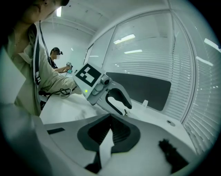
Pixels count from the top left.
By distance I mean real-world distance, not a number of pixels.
Operator: Calculate the distance from pixel (102,43) to pixel (123,92).
Robot: approximately 170.7 cm
Operator: Is the distance from the camera to pixel (143,81) smaller than the distance from the camera to pixel (83,52)?
Robot: yes
Operator: closest to cam between pixel (91,49) and pixel (143,45)?
Robot: pixel (143,45)
